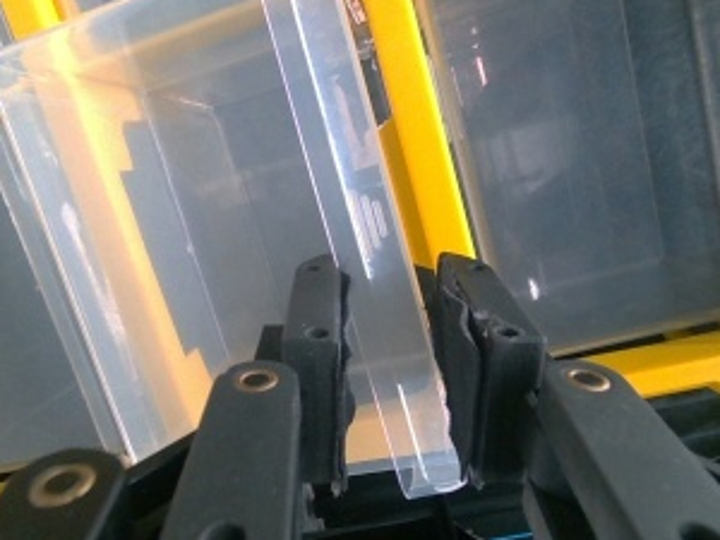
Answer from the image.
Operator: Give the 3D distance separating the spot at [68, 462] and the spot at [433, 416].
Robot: 6 cm
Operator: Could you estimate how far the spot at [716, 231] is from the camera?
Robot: 14 cm
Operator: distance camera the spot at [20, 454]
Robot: 18 cm
